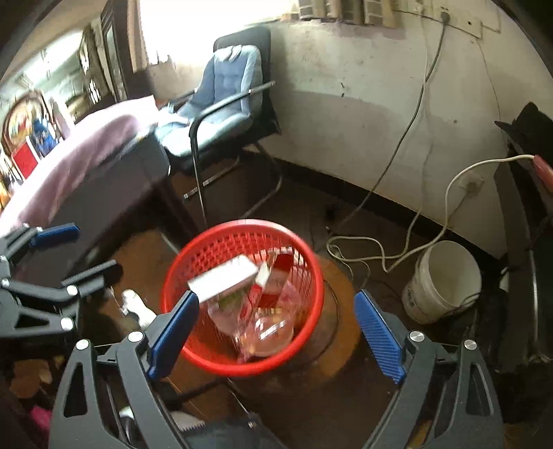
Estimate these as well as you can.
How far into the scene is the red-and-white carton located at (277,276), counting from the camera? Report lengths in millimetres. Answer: 273 mm
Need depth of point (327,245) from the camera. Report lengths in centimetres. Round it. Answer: 92 cm
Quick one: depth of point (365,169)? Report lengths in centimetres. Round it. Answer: 87 cm
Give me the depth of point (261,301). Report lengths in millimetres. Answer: 270 mm
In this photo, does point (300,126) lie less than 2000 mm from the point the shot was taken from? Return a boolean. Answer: true
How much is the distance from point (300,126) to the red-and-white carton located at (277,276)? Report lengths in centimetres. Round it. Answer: 86 cm
